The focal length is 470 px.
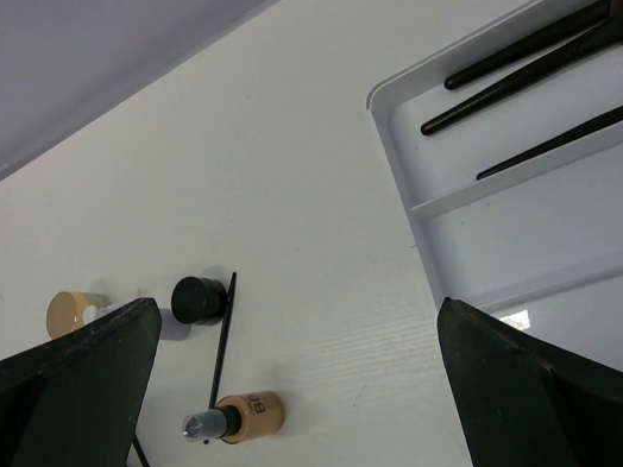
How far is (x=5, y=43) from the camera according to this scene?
0.510m

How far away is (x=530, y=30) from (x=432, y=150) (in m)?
0.106

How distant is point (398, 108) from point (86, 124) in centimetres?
47.5

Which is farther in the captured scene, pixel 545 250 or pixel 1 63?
pixel 1 63

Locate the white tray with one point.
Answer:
[537,233]

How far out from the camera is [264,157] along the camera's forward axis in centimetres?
45.9

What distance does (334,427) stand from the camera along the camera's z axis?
0.368 m

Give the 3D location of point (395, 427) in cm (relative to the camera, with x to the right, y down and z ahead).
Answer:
(6.2, 14.4, 34.6)

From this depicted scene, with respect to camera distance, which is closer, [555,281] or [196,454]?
[555,281]

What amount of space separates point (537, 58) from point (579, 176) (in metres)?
0.093

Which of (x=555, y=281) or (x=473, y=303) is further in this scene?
(x=473, y=303)

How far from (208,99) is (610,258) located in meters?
0.405

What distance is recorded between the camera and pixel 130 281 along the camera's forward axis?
51.9 cm

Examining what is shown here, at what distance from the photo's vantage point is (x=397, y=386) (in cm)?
35.1

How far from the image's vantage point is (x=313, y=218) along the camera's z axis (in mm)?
417

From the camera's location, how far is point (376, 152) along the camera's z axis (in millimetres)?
399

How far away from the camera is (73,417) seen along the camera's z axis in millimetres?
93

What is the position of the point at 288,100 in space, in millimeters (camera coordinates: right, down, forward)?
(-23, -130, 458)
